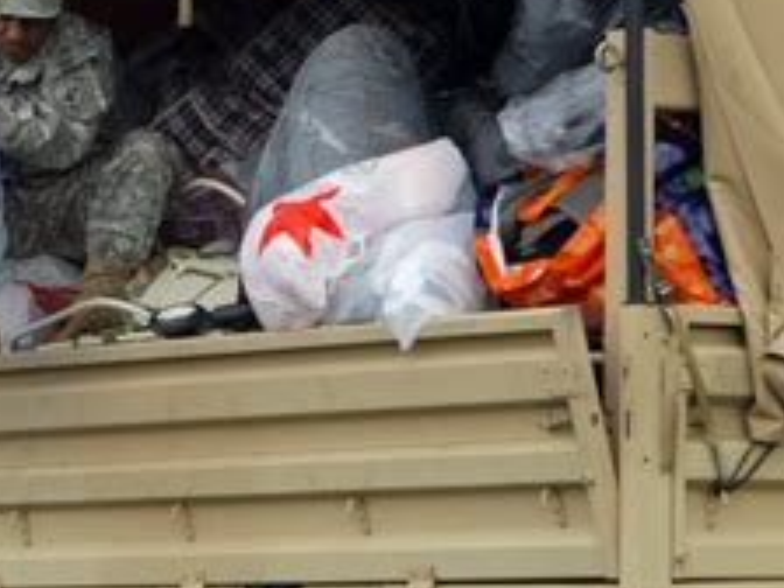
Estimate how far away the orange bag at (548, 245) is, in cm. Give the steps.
Opposite edges: (591, 163), (591, 328)
True size ~ 33.4 cm
Size in pixels = 328 - 163 = 165 px
Focal length ~ 3260 px
Depth = focal length * true size / size in pixels = 3260 * 33.4 / 165 = 659.9 cm
